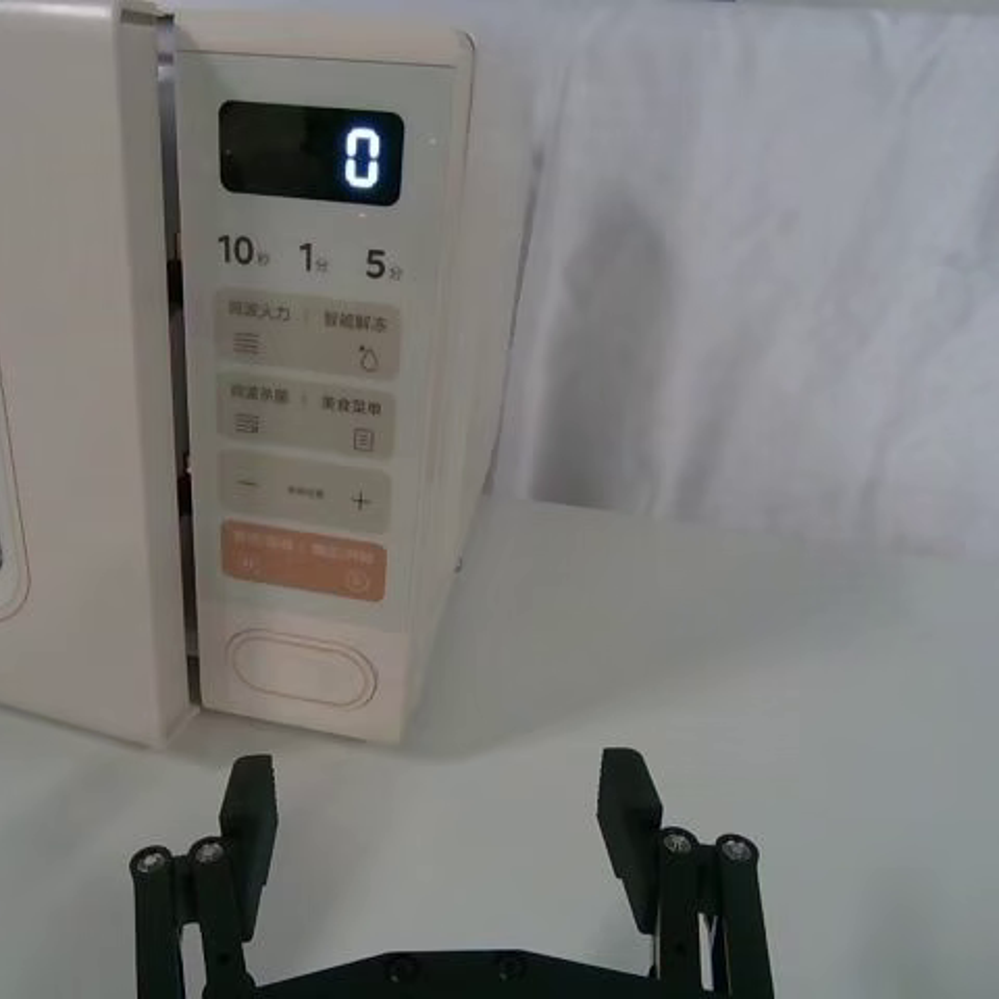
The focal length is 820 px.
Out of the panel display at <365, 152> and the button at <302, 671>, which is closer in? Answer in JSON.
Answer: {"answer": "panel display"}
Where along the depth axis is the door at <65, 315>, counting from the camera? In cm, please. Answer in JSON.
Answer: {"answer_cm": 24.6}
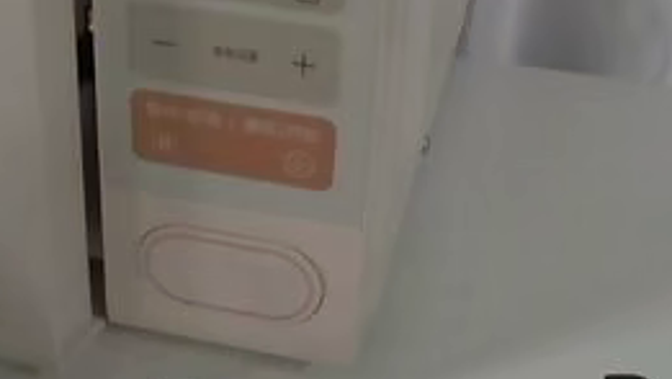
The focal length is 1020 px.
Where along the depth axis is the oval button at <233, 272>, counting from the camera? In cm, please. Answer in JSON.
Answer: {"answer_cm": 30.4}
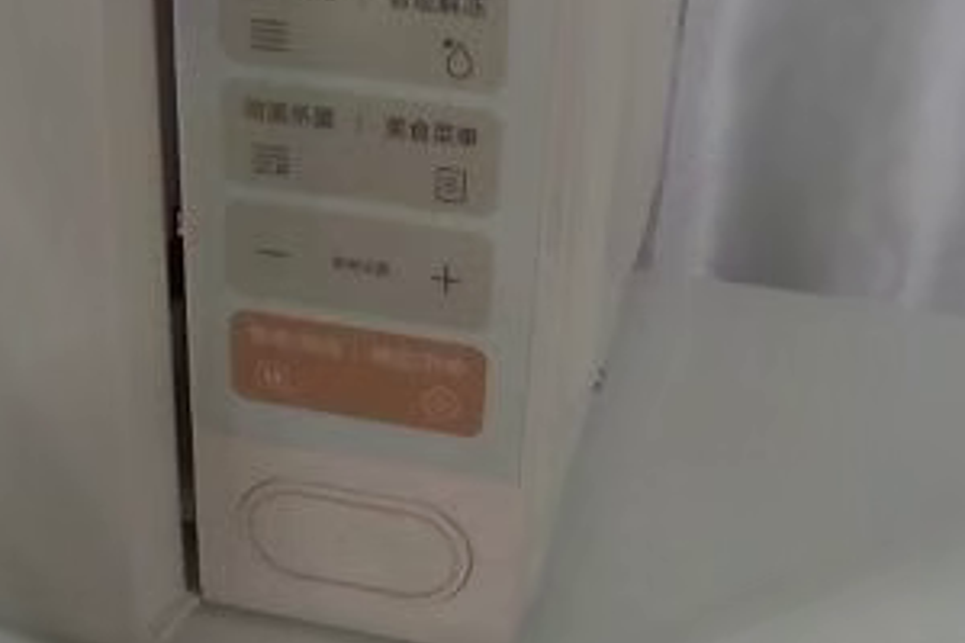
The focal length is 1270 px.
Where along the depth axis is the oval button at <358, 541>, counting from the camera? In cm, please. Answer in JSON.
Answer: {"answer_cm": 30.5}
